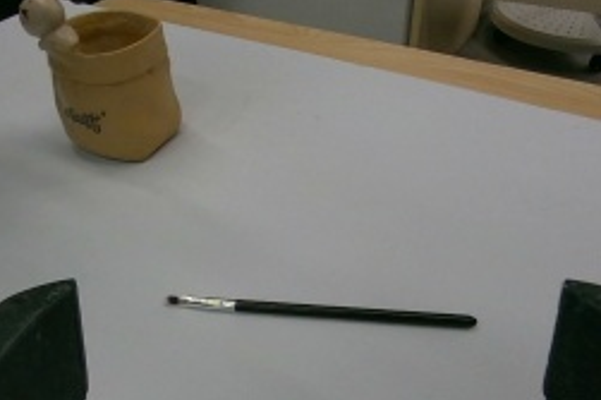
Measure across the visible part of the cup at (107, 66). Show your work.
True span ≈ 8.0 cm
Edges: (53, 88), (166, 43)
Apparent span = √((166 - 53)² + (88 - 43)²) = 122 px
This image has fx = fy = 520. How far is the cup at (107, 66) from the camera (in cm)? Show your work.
Depth = focal length × true span / apparent span = 520 × 8.0 / 122 = 34.1 cm
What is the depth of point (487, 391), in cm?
21.8
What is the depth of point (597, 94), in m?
0.416
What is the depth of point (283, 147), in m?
0.359
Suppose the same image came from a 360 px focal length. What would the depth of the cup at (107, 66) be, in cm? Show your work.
Depth = focal length × true span / apparent span = 360 × 8.0 / 122 = 23.6 cm
